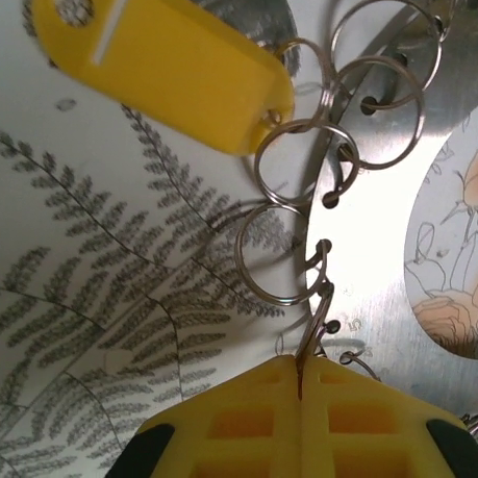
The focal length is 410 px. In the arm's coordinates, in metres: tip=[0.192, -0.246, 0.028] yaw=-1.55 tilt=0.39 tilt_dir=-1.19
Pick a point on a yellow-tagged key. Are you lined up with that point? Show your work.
Yellow-tagged key: pixel (127, 35)
Where the gripper would land: (277, 340)
Error right in the image ≈ -0.027 m
Error up in the image ≈ 0.073 m
Image right, in the arm's axes = (cos(yaw), sin(yaw)) = (cos(-1.55), sin(-1.55)) = (0.021, -1.000)
Image up, in the arm's axes = (-sin(yaw), cos(yaw)) = (1.000, 0.021)
Move = error right · image right + error up · image up = -0.027 · (0.021, -1.000) + 0.073 · (1.000, 0.021) = (0.072, 0.029) m
New position = tip + move = (0.192, -0.246) + (0.072, 0.029) = (0.264, -0.217) m
Length of the move = √(0.072² + 0.029²) = 0.078 m
Lined up (within 0.02 m)? 0.078 ≥ 0.02, so no
